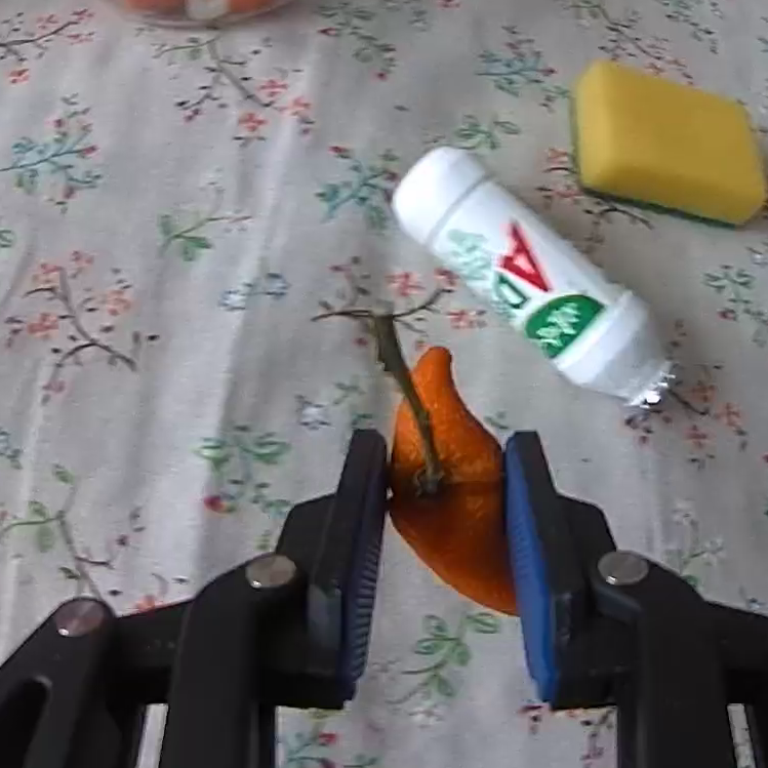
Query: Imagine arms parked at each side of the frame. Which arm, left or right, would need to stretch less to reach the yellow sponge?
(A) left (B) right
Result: (B)
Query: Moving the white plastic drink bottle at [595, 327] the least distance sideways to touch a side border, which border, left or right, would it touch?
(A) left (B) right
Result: (B)
